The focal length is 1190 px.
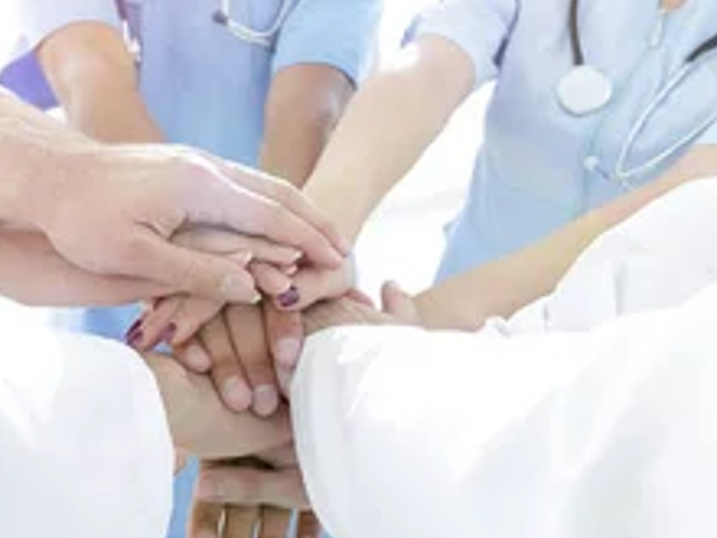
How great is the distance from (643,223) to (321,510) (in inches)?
11.9

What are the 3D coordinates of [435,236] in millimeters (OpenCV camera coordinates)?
(206, -94, 3362)

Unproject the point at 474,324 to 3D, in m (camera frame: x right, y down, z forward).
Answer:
(0.10, 0.05, 1.06)

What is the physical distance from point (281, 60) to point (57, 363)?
807mm

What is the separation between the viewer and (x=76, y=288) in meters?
0.93

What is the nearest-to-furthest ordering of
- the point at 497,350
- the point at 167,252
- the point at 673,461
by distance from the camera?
the point at 673,461 → the point at 497,350 → the point at 167,252

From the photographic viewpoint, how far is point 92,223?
88cm

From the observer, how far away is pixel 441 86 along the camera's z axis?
3.92 ft

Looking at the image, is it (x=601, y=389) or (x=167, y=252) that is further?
(x=167, y=252)

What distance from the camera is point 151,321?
94 cm

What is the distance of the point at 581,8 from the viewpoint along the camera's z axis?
3.99 feet

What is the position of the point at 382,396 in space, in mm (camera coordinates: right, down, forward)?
(12, 68, 658)

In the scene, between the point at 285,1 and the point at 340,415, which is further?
the point at 285,1

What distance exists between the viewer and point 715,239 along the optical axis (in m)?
0.80

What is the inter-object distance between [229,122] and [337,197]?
281 millimetres

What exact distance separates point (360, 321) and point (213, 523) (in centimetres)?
25

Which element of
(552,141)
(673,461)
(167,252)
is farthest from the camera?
(552,141)

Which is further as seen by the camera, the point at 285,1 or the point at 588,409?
the point at 285,1

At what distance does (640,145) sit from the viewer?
3.79 feet

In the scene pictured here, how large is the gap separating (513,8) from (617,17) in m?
0.11

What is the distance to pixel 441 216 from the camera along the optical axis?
3.53 meters

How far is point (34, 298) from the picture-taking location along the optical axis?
3.03 ft

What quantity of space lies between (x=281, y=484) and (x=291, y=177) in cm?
37
